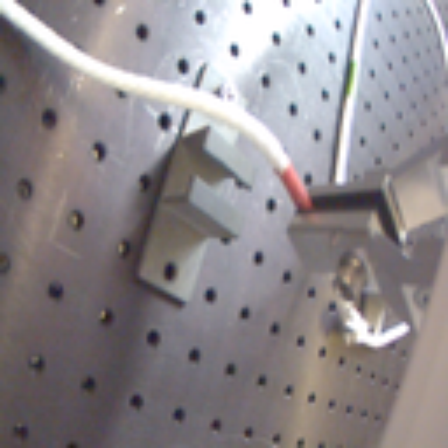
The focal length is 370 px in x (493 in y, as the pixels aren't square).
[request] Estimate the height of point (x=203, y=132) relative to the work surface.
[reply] Its height is 0.9 inches.
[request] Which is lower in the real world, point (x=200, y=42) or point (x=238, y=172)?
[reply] Point (x=200, y=42) is lower.
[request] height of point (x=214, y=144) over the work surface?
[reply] It's 1.1 inches up.
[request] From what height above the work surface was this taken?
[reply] The camera is at 6.1 inches.
